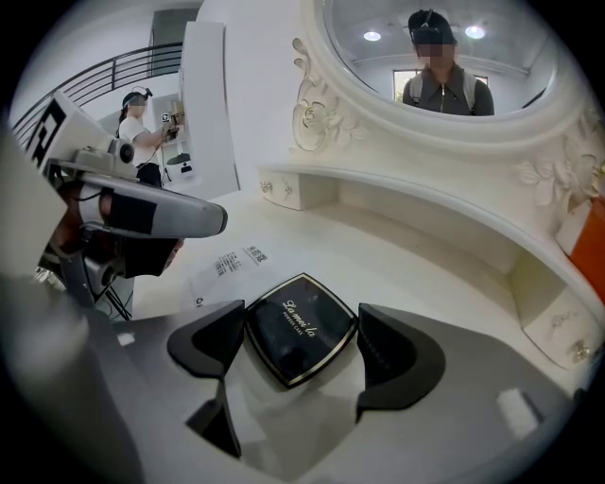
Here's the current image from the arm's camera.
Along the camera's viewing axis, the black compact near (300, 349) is 7.4 cm out.
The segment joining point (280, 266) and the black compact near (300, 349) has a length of 9.6 cm.
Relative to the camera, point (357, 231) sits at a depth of 21.3 cm.
